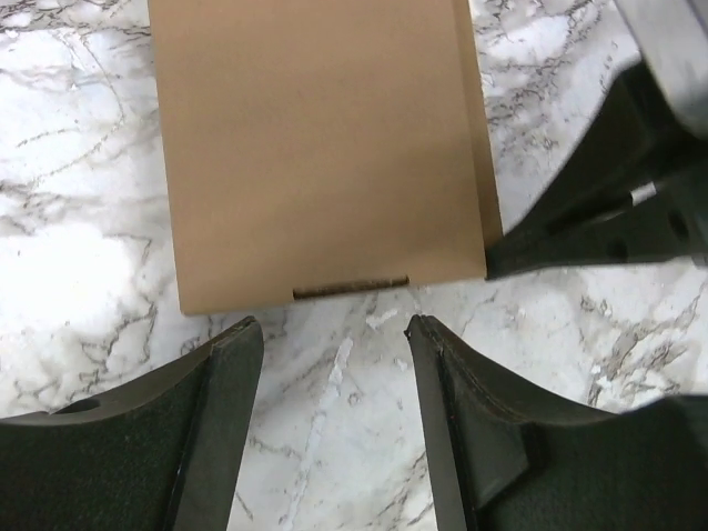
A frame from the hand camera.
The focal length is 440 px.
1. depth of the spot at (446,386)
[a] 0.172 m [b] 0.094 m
b
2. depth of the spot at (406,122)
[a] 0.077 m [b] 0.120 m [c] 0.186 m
c
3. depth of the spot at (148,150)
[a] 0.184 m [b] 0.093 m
a
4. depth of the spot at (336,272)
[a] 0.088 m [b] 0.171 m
b
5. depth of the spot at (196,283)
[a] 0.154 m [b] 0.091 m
a
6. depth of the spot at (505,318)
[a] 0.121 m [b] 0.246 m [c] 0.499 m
b
